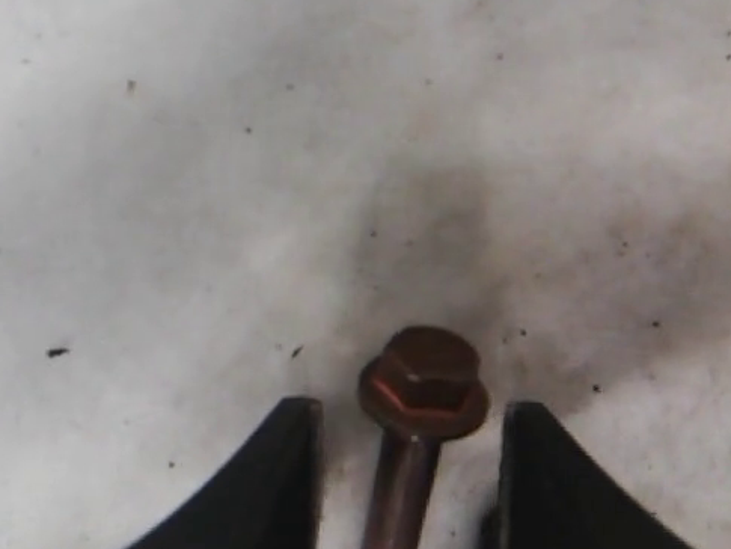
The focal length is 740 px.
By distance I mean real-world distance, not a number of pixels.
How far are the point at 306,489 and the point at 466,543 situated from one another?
3.7 centimetres

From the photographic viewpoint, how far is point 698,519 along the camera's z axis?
14.7cm

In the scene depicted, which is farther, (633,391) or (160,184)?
(633,391)

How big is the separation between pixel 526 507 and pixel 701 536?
0.04 meters

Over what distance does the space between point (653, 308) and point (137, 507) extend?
0.09 metres

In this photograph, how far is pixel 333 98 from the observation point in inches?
4.14

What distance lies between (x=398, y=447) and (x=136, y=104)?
2.56 inches

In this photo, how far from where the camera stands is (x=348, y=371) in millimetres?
124

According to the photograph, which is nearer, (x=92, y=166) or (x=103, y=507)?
(x=92, y=166)

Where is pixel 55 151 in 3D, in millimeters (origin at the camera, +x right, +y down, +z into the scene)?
(-43, -17, 104)

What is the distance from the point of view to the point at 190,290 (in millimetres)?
115

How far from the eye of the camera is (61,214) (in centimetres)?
10.8

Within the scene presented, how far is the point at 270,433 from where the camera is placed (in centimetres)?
10.2

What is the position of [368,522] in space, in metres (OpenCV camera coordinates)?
(0.001, 0.044, 0.134)

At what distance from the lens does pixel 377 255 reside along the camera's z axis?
11.6cm

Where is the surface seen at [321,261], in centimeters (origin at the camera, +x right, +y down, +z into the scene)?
(-0.7, -0.2, 11.5)

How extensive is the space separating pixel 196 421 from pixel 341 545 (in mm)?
37

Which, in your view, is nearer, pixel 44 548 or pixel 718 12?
pixel 718 12

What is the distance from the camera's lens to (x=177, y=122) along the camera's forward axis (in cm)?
10.4

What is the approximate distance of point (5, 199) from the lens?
106 millimetres

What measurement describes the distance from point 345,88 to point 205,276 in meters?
0.04
